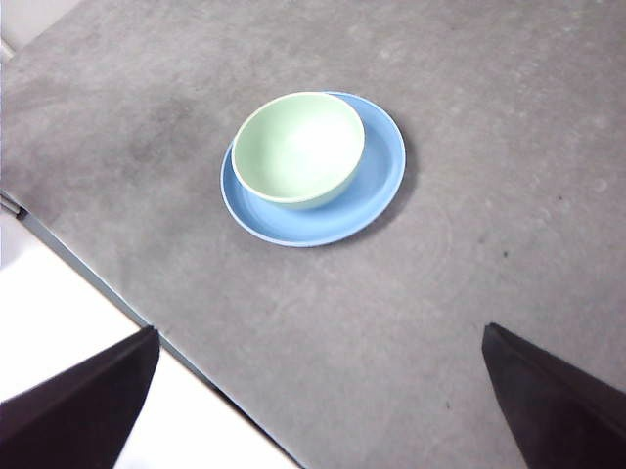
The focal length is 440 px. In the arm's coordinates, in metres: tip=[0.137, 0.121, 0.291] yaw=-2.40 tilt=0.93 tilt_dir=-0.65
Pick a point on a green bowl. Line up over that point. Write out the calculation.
Green bowl: at (298, 146)
Spot straight below the gripper: (396, 442)
Gap right in the picture ≈ -0.082 m
Gap up in the picture ≈ 0.297 m
Picture right, in the arm's axes = (cos(yaw), sin(yaw)) = (cos(-2.40), sin(-2.40)) = (-0.737, -0.675)
Picture up, in the arm's axes = (-sin(yaw), cos(yaw)) = (0.675, -0.737)
Move = gap right * picture right + gap up * picture up = -0.082 * (-0.737, -0.675) + 0.297 * (0.675, -0.737) = (0.261, -0.164) m
New position = tip + move = (0.137, 0.121) + (0.261, -0.164) = (0.398, -0.043) m
Distance to move = sqrt(0.261^2 + (-0.164)^2) = 0.308 m
Lined up before moving (within 0.02 m)? 0.308 >= 0.02, so no
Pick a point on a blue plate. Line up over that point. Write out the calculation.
Blue plate: at (327, 224)
Spot straight below the gripper: (396, 442)
Gap right in the picture ≈ -0.053 m
Gap up in the picture ≈ 0.200 m
Picture right, in the arm's axes = (cos(yaw), sin(yaw)) = (cos(-2.40), sin(-2.40)) = (-0.737, -0.675)
Picture up, in the arm's axes = (-sin(yaw), cos(yaw)) = (0.675, -0.737)
Move = gap right * picture right + gap up * picture up = -0.053 * (-0.737, -0.675) + 0.200 * (0.675, -0.737) = (0.174, -0.112) m
New position = tip + move = (0.137, 0.121) + (0.174, -0.112) = (0.311, 0.009) m
Distance to move = sqrt(0.174^2 + (-0.112)^2) = 0.207 m
Lined up before moving (within 0.02 m)? 0.207 >= 0.02, so no
